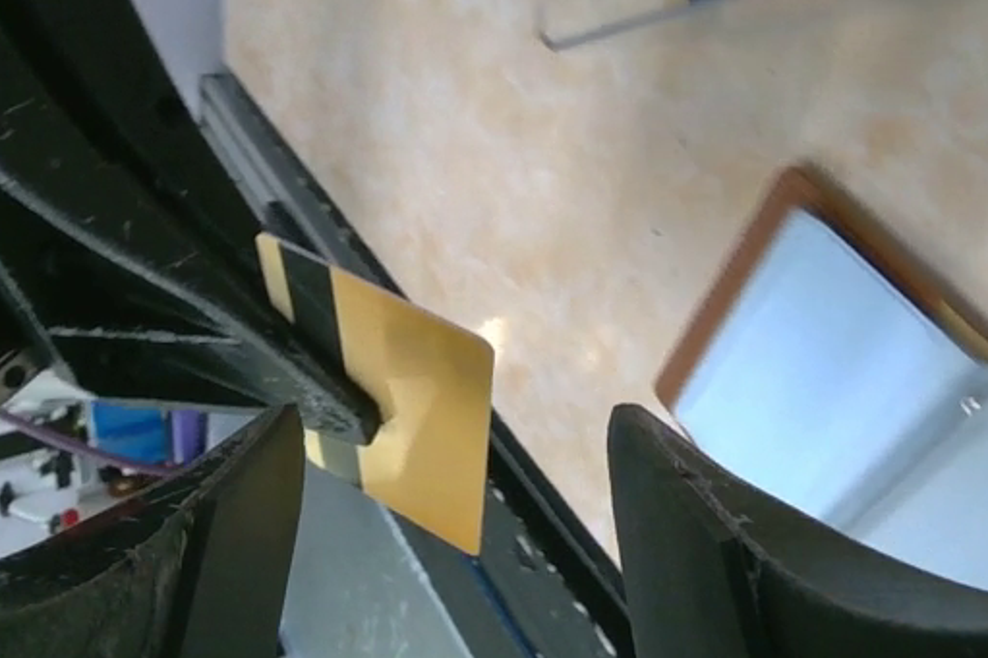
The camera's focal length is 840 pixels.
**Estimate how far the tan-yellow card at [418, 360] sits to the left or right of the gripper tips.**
Left 0.8 cm.

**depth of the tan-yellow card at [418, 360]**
Roughly 16.4 cm.

